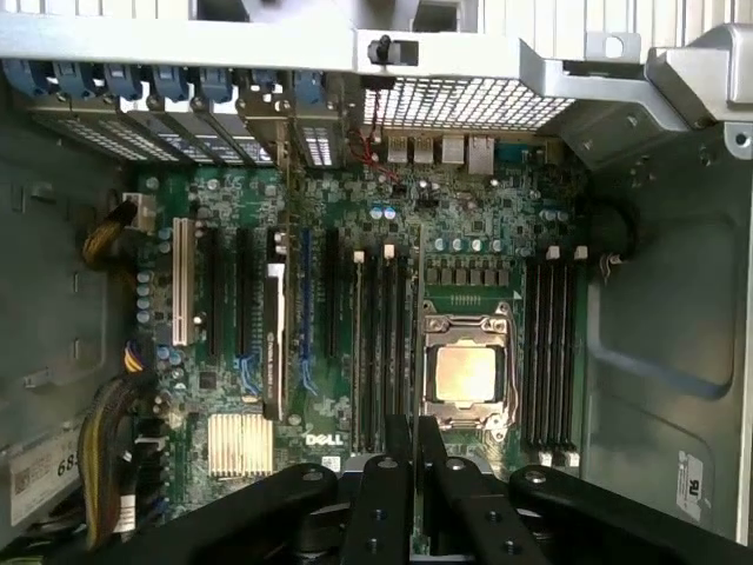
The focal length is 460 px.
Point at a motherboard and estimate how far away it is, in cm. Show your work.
Position in the image: (314, 305)
Opposite edges: (152, 344), (583, 310)
Apparent size = √((583 - 152)² + (344 - 310)²) = 432 px
Physical size ≈ 30.8 cm
Distance = focal length · physical size / apparent size = 460 · 30.8 / 432 = 32.8 cm
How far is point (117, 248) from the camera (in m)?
0.305
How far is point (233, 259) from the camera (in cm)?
32.5
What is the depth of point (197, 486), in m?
0.328
